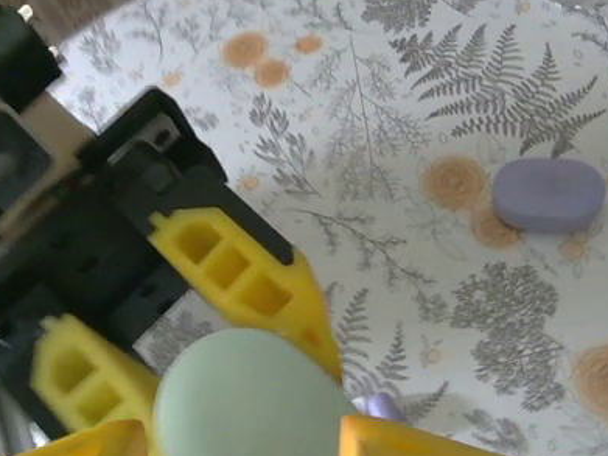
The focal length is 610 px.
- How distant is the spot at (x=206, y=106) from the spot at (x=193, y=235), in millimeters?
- Roughly 344 mm.
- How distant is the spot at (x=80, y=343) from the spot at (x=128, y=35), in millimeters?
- Roughly 467 mm.
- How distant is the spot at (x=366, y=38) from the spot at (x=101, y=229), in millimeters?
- Roughly 361 mm.
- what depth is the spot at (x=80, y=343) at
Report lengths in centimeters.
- I'd estimate 15.2 cm.
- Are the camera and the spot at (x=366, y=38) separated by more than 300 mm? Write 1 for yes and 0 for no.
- 1
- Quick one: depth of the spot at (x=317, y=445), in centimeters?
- That's 13.8 cm.
